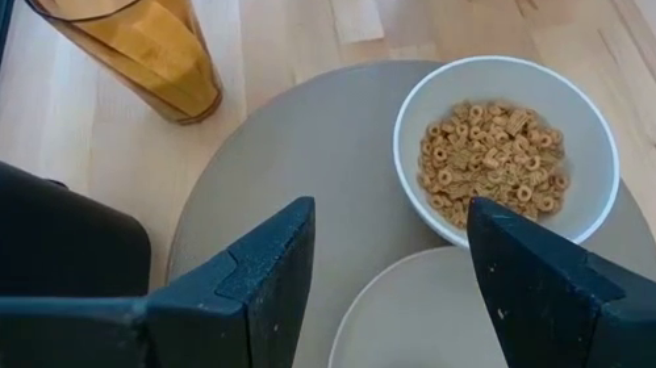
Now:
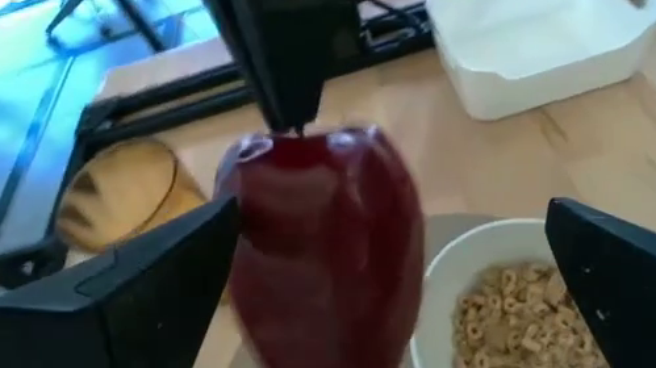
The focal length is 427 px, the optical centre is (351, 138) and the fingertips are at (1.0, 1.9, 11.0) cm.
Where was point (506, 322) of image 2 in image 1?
[470, 146]
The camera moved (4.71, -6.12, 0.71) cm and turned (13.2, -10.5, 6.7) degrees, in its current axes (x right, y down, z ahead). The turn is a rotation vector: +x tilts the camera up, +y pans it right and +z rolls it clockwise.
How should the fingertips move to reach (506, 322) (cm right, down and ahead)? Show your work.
Same point in image 1: (470, 146)
Lens distortion: small
With the camera's turn undone = (470, 146) rotated by (-13.2, 10.5, -6.7) degrees = (571, 230)
Disparity in y = 230 - 322 = -92 px
Pixels from centre = 230 - 138 = 92 px
Depth = (focal length * move down - pixels from centre * move ahead) / disparity = (427 * (-6.12) - 92 * 0.71) / (-92) = (-2613.24 - 65.32) / (-92) = -2678.56 / (-92) = 29.1 cm
Right of the camera ~ 10.7 cm
Down from the camera ~ 12.7 cm
Offset = (right, down, depth) - fingertips = (10.7, 12.7, 29.1) - (1.0, 1.9, 11.0) = (9.7, 10.8, 18.1) cm
Would the fingertips close on that exact spot? no
